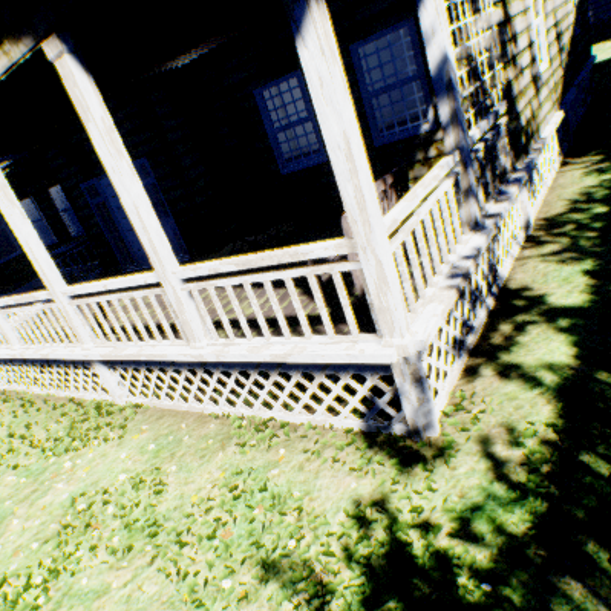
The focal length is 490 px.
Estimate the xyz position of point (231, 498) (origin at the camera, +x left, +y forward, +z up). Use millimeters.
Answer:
(758, 4790, -1973)

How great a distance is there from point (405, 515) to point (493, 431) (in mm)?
1220

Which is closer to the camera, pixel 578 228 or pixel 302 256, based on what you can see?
pixel 302 256

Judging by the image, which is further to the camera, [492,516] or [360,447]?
[360,447]

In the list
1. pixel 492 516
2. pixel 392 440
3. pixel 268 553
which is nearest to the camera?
pixel 492 516

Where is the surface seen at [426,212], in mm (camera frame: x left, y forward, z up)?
(-1130, 4979, 875)

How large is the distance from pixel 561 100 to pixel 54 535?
39.7 ft

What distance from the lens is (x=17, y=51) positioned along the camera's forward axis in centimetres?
478

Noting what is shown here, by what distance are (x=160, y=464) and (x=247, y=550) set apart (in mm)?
2072

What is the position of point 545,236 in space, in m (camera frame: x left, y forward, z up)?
(-3.63, 8.14, 1.01)

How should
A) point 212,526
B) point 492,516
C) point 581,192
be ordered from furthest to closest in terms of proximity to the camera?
point 581,192, point 212,526, point 492,516

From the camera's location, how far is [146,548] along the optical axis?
14.5ft

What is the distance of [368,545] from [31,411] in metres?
7.40

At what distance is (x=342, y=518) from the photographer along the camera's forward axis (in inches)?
165

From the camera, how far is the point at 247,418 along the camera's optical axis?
6078 millimetres

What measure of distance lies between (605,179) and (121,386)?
9052 mm

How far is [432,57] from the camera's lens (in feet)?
18.1

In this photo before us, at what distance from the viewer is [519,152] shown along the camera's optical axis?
26.2 feet

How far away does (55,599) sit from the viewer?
424 cm

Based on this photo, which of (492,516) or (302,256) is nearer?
(492,516)

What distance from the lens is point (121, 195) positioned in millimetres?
5086

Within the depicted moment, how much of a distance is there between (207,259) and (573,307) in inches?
259

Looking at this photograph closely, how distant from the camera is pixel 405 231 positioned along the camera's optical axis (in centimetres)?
454
